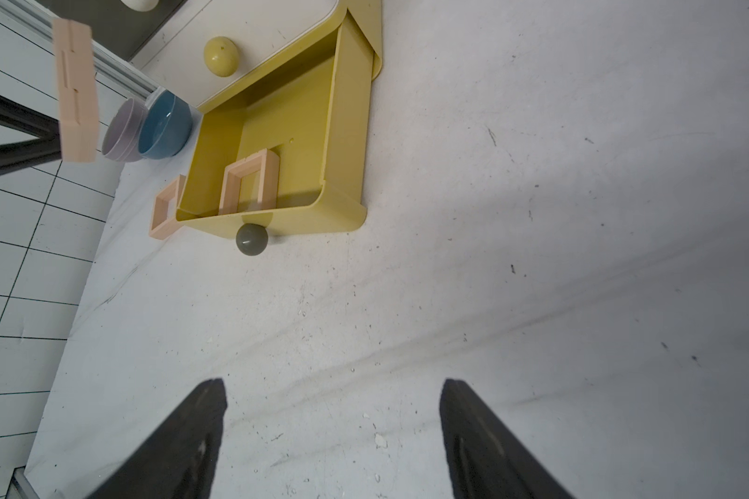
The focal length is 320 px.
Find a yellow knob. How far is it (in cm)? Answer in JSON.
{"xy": [220, 50], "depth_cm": 25.6}
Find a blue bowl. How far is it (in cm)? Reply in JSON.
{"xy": [167, 125], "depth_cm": 48.2}
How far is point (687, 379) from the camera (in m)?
0.135
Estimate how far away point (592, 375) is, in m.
0.152
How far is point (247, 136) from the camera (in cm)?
39.9
